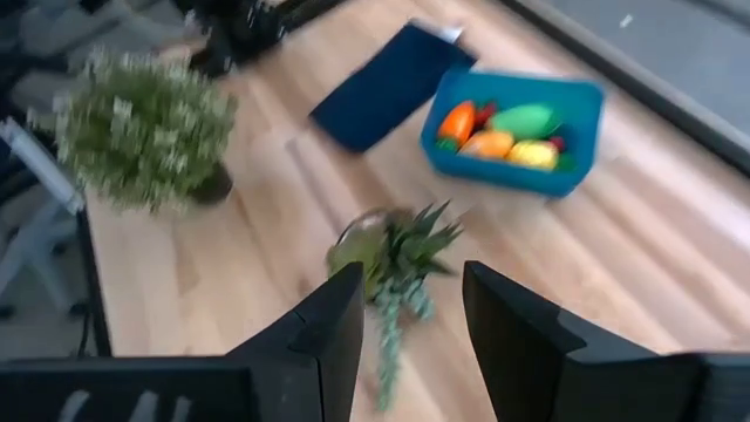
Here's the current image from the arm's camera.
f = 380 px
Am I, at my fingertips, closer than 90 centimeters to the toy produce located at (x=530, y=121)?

Yep.

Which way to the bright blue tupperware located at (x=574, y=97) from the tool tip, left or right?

right

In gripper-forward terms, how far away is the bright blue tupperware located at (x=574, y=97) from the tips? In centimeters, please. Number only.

37.1

